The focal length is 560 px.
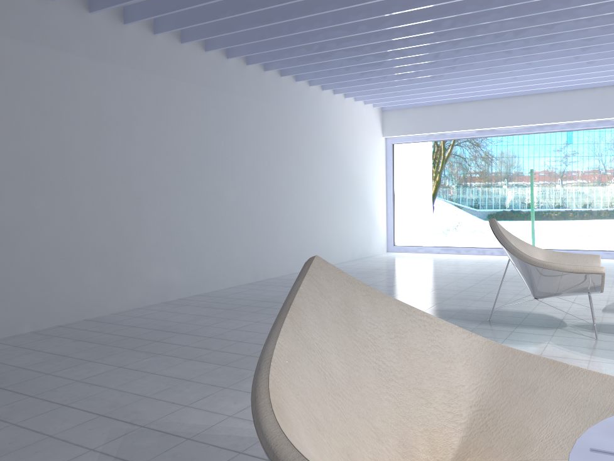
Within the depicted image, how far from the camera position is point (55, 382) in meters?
2.87

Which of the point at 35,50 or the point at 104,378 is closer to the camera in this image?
the point at 104,378

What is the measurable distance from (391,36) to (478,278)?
9.37 ft

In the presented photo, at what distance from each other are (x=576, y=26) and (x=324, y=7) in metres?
2.44

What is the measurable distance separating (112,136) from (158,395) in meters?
2.73

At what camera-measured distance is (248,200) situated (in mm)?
6311

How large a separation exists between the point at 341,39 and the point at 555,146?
231 inches

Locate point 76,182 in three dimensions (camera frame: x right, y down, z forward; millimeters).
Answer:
(-1812, -381, 4370)

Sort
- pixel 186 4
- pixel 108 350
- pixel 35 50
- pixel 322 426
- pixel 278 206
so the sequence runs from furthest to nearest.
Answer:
pixel 278 206 → pixel 186 4 → pixel 35 50 → pixel 108 350 → pixel 322 426

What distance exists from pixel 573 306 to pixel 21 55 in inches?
185

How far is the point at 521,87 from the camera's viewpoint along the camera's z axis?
8071 mm

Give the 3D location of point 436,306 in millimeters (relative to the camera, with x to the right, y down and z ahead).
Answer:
(1095, 643, 4731)

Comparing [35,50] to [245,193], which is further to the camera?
[245,193]

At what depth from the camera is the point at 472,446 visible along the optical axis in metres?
1.39

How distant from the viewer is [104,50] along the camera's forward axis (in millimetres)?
4584

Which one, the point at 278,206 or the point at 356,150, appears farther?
the point at 356,150

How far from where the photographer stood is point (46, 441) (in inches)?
84.5

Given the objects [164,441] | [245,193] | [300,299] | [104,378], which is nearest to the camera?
[300,299]

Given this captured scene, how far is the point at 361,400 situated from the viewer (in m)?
1.33

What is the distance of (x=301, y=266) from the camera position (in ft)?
24.1

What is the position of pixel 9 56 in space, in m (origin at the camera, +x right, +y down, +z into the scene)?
(-2.09, -1.22, 3.89)

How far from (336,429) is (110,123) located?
405 centimetres

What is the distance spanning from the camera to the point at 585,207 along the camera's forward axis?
9675 millimetres
